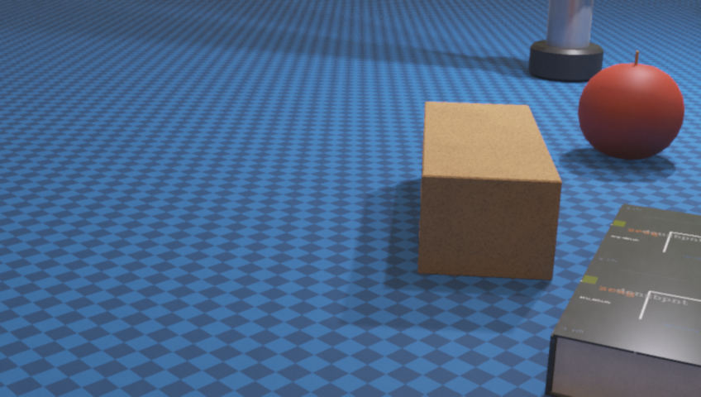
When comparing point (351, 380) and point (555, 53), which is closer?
point (351, 380)

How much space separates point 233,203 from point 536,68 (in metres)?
0.510

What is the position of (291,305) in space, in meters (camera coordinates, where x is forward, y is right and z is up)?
(0.447, -0.029, -0.053)

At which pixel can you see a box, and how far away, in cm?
[487,193], 46.8 cm

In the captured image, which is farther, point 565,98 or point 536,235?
point 565,98

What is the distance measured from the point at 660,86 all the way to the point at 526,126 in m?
0.154

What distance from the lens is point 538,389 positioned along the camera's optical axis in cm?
37.7

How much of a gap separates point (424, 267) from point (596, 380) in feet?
0.458

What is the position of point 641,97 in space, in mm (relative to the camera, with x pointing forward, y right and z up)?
(659, 211, 73)

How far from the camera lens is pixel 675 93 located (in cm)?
67.0

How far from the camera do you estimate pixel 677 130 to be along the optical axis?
0.677 m

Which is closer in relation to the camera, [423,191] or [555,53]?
[423,191]

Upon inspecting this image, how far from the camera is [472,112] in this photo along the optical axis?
1.968 feet

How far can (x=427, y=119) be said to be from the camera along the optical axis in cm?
58.0

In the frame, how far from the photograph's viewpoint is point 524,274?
18.92 inches

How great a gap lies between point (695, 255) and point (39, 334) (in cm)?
31.4

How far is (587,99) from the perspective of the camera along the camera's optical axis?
2.247ft

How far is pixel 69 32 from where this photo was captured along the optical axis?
123.8cm
